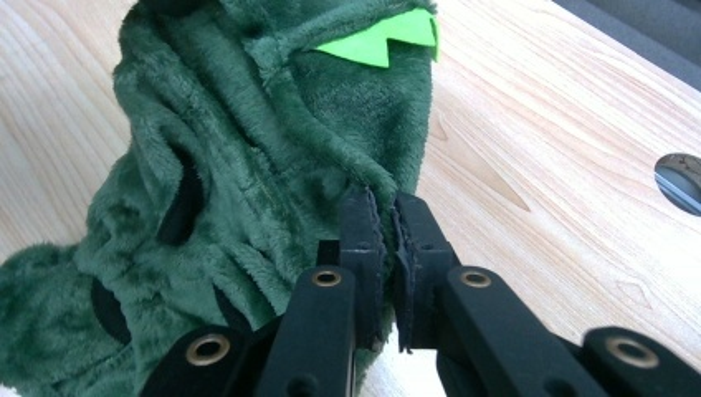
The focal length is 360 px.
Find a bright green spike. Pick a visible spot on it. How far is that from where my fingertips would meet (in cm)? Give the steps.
Where the fingertips would meet: at (378, 219), depth ≈ 11.2 cm
Bright green spike: at (410, 28), depth ≈ 9.9 cm
Ahead = object depth − fingertip depth = 9.9 − 11.2 = -1.3 cm
Right of the fingertips ≈ 0.8 cm
Down from the fingertips ≈ -5.3 cm
Straight-line distance = √(ahead² + right² + down²) = √((-1.3)² + 0.8² + (-5.3)²) = 5.5 cm
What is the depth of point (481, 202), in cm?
23.1
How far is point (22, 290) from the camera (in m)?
0.18
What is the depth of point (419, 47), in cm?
10.2
